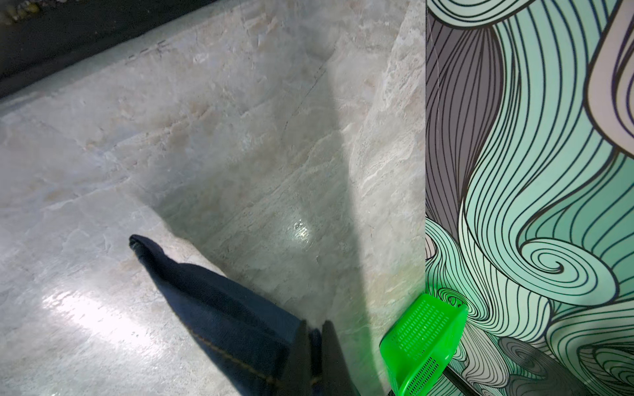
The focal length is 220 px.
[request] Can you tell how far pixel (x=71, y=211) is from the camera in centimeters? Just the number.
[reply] 13.8
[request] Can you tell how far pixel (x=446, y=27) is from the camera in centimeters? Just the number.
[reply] 26.5
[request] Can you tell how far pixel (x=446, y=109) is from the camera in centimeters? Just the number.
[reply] 32.0
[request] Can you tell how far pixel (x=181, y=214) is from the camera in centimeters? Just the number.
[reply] 17.6
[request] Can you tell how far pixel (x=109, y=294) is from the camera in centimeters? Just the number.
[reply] 16.8
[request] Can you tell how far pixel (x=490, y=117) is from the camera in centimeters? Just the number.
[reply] 28.6
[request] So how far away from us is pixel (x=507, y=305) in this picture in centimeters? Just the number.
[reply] 46.4
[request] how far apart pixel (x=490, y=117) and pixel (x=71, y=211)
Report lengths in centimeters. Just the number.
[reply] 42.1
